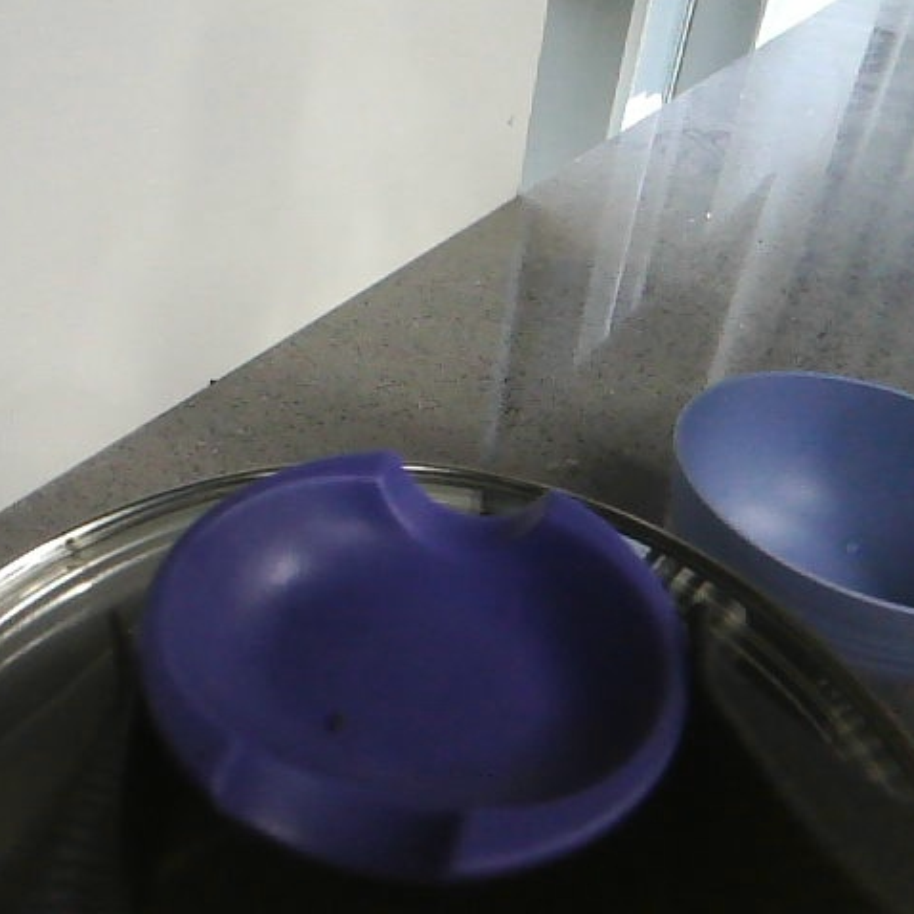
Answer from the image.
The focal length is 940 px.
Question: How wide is the bowl near (425, 693) from the gripper's point of view?
Answer: Approximately 2.3 inches.

Question: If I'm looking through this camera, how far away is the bowl near (425, 693)?
Answer: Approximately 4.4 inches.

